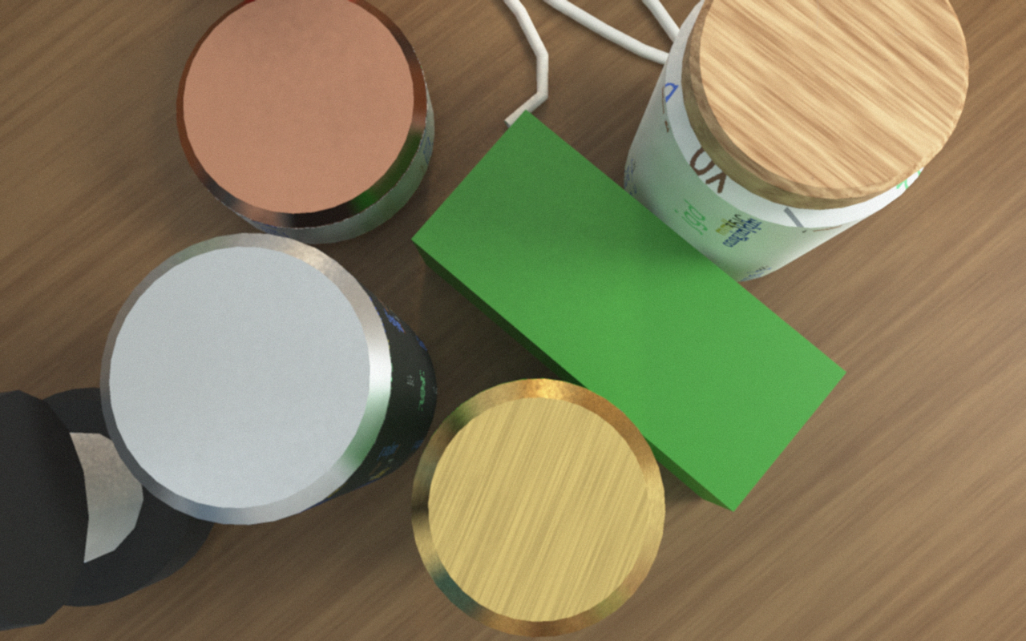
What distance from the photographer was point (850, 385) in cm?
31.4

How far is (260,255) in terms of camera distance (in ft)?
0.645

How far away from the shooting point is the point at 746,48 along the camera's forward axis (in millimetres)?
209

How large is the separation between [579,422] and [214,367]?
3.23 inches

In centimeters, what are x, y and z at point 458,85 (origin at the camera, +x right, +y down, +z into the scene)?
(-2.0, -8.8, 32.8)

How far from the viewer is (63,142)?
326mm

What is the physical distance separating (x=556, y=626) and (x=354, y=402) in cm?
6.4

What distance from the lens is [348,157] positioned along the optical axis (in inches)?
11.37

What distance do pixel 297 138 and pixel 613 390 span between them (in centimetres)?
13.3

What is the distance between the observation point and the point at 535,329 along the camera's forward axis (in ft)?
0.894

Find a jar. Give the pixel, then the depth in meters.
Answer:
[794, 121], 0.207 meters

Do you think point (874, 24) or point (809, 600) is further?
point (809, 600)

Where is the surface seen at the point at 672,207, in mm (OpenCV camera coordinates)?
(48, -34, 261)

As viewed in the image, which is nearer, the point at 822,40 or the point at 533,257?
the point at 822,40

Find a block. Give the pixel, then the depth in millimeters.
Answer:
[627, 311], 273 millimeters

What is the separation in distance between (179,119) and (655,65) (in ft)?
0.564

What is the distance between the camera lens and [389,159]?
0.289m

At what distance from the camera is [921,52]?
209 mm

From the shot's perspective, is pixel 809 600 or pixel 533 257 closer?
pixel 533 257
